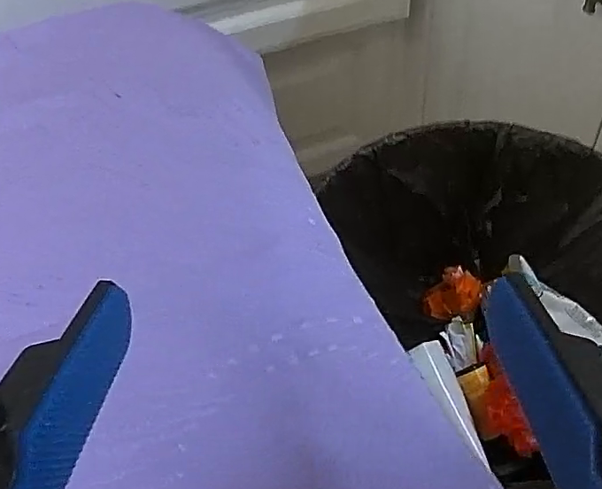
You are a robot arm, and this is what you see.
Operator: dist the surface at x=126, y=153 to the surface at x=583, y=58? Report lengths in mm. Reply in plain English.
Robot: Measured point to point, the surface at x=126, y=153 and the surface at x=583, y=58 are 503mm apart.
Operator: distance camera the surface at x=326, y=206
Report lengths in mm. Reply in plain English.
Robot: The surface at x=326, y=206 appears at a camera distance of 346mm.
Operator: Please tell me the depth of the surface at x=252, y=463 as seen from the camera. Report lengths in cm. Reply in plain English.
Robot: From the lens, the surface at x=252, y=463 is about 16.0cm away.
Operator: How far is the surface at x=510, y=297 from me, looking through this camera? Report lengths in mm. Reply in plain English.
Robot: The surface at x=510, y=297 is at a depth of 105mm.
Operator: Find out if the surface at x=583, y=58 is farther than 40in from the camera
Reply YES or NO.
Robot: NO
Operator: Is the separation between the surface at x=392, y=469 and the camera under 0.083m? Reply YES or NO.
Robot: NO
